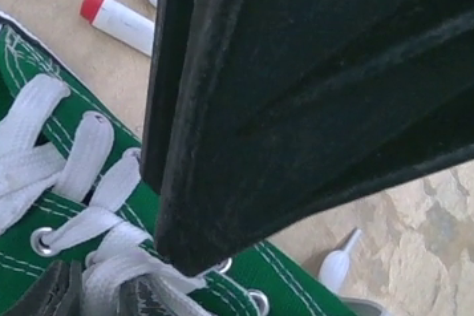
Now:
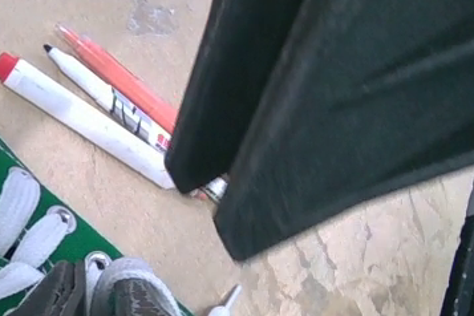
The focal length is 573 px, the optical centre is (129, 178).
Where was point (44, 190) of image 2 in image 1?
[120, 133]
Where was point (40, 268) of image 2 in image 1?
[117, 213]
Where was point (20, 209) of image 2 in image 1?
[94, 154]
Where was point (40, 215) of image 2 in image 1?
[115, 159]
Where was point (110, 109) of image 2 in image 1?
hidden
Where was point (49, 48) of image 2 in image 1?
out of view
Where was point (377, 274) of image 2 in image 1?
out of view
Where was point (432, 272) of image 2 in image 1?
out of view
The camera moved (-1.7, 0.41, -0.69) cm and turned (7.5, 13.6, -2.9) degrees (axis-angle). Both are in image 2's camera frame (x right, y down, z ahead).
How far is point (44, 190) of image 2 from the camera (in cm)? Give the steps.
Same point in image 1: (120, 133)
Lens distortion: small
Without the rotation = (120, 133) rotated by (-7.5, -13.6, 2.9) degrees = (-19, 204)
Disparity in x = -19 - 44 = -63 px
Pixels from centre = -19 - 129 = -148 px
Depth = (focal length * move right - pixels from centre * move ahead) / disparity = (573 * (-1.7) - (-148) * (-0.69)) / (-63) = (-974.1 - 102.12) / (-63) = -1076.22 / (-63) = 17.1 cm
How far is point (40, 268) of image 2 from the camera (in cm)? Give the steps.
Same point in image 1: (117, 213)
Lens distortion: small
Without the rotation = (117, 213) rotated by (-7.5, -13.6, 2.9) degrees = (-28, 288)
Disparity in x = -28 - 40 = -68 px
Pixels from centre = -28 - 129 = -157 px
Depth = (focal length * move right - pixels from centre * move ahead) / disparity = (573 * (-1.7) - (-157) * (-0.69)) / (-68) = (-974.1 - 108.33) / (-68) = -1082.43 / (-68) = 15.9 cm
